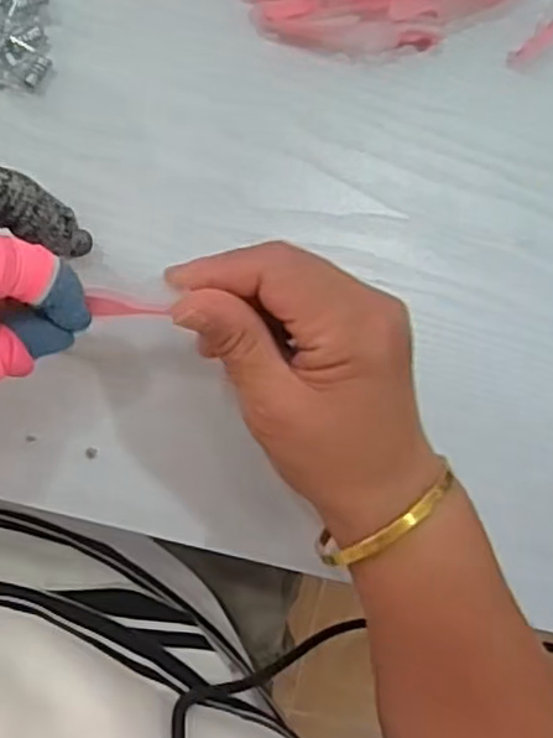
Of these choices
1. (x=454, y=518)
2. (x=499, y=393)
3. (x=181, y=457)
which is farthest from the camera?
(x=499, y=393)

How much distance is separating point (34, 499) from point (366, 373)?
0.514 ft

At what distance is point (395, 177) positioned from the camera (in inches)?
14.27

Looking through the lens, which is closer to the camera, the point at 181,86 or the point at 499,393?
the point at 181,86

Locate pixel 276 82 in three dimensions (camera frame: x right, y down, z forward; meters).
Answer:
(-0.002, -0.129, 0.343)

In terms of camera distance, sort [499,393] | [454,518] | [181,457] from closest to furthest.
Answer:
[454,518], [181,457], [499,393]

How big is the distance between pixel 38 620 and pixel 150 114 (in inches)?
8.49

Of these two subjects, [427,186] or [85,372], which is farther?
[427,186]

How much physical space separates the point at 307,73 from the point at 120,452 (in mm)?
190

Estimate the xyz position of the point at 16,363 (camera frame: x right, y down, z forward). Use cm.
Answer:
(-9.0, -0.2, 25.1)

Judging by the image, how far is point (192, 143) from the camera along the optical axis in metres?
0.33

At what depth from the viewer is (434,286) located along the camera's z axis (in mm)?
369

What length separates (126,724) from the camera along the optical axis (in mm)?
258

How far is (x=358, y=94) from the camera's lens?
35.4cm

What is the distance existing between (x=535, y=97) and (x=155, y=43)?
0.18 meters

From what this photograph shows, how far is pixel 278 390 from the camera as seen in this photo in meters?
0.26

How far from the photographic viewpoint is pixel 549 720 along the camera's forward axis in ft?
1.07

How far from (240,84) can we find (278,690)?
47.9 centimetres

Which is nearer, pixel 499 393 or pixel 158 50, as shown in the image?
pixel 158 50

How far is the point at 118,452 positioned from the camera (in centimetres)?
32.8

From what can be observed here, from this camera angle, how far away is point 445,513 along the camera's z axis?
0.30 meters

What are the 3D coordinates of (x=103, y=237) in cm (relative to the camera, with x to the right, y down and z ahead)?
(-7.6, -5.7, 32.1)

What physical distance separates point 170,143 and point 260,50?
5.9 centimetres
